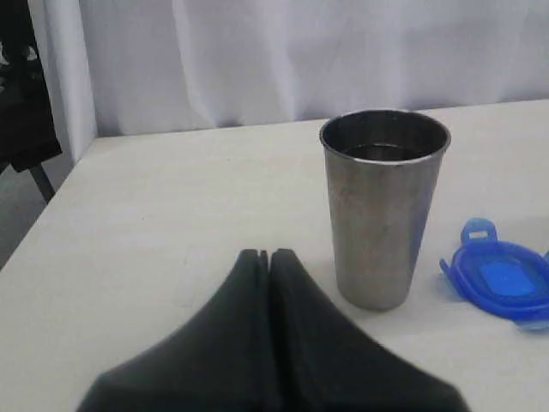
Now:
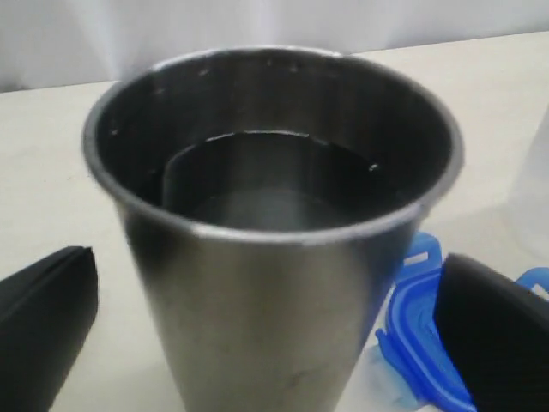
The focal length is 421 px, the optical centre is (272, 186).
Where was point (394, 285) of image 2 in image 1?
[461, 246]
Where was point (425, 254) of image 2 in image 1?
[484, 232]
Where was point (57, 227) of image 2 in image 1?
[266, 200]
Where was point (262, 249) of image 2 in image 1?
[371, 168]
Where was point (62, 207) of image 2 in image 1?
[267, 191]
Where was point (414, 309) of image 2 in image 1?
[471, 259]
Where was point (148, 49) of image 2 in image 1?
[316, 102]
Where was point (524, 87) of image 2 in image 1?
out of view
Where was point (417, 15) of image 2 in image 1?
[530, 74]
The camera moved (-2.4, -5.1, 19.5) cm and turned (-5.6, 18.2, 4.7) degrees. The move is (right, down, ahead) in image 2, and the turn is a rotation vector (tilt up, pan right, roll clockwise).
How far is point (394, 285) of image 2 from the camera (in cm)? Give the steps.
Match in image 1: (461, 246)
Lens distortion: small
Without the rotation = (461, 246) rotated by (5.6, -18.2, -4.7) degrees = (318, 192)
Parallax in y = 192 - 285 = -93 px
Pixels from centre = 192 - 186 = 6 px
Depth = (focal length * move down - pixels from centre * move ahead) / parallax = (421 * (-5.1) - 6 * 19.5) / (-93) = (-2147.1 - 117) / (-93) = -2264.1 / (-93) = 24.3 cm
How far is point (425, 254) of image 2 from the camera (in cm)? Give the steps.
Match in image 1: (484, 232)
Lens distortion: small
Without the rotation = (484, 232) rotated by (5.6, -18.2, -4.7) degrees = (336, 177)
Parallax in x = 336 - 425 = -89 px
Pixels from centre = 336 - 272 = 64 px
Depth = (focal length * move right - pixels from centre * move ahead) / parallax = (421 * (-2.4) - 64 * 19.5) / (-89) = (-1010.4 - 1248) / (-89) = -2258.4 / (-89) = 25.4 cm
